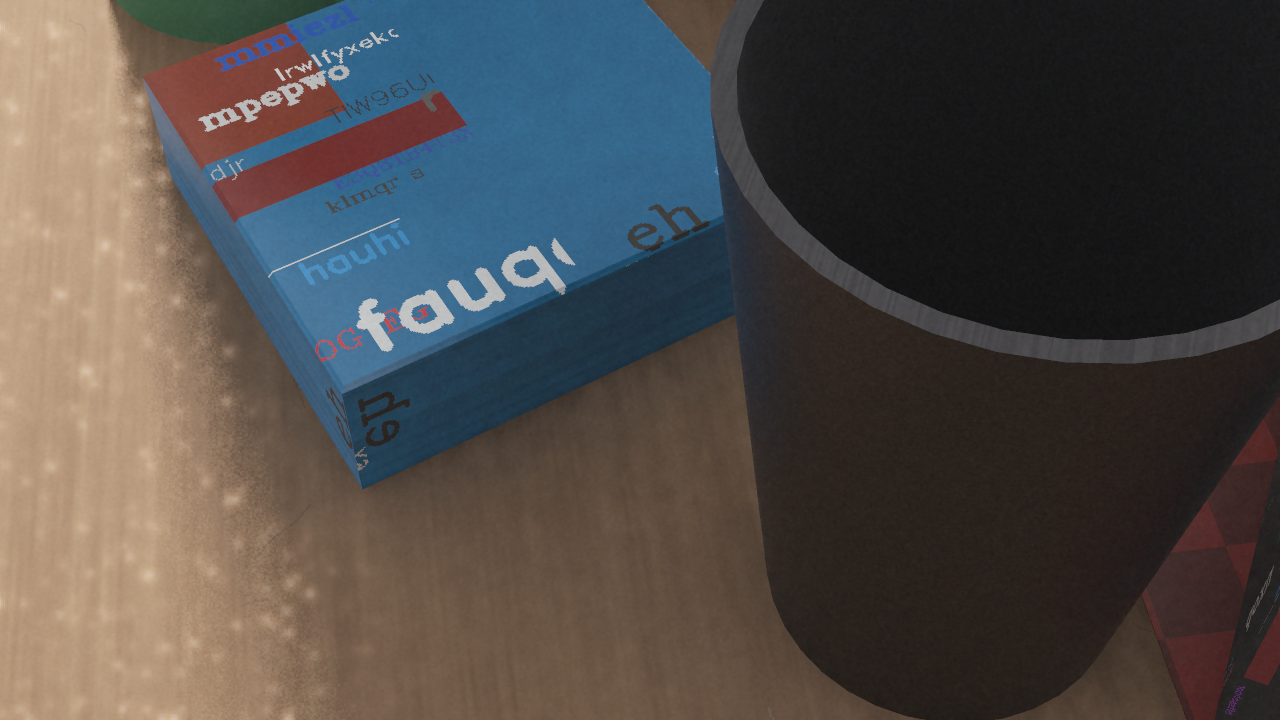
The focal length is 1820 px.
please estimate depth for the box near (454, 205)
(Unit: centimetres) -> 29.2 cm
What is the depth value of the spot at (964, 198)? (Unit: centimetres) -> 26.0 cm
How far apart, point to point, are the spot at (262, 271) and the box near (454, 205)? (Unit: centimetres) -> 3.2 cm
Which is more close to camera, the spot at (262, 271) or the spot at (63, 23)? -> the spot at (262, 271)
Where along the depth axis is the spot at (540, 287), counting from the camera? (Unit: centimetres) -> 28.1 cm
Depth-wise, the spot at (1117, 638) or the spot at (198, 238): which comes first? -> the spot at (1117, 638)
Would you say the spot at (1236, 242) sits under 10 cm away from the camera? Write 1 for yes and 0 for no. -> 0
